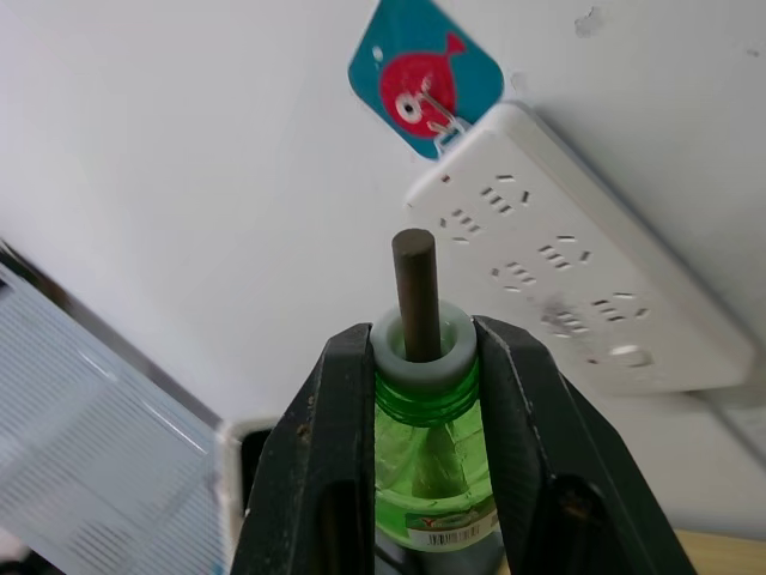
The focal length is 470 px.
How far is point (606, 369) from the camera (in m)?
0.256
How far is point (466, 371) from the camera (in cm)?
8.7
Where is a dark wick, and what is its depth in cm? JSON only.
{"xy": [415, 289], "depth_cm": 8.3}
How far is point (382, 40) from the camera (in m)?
0.215
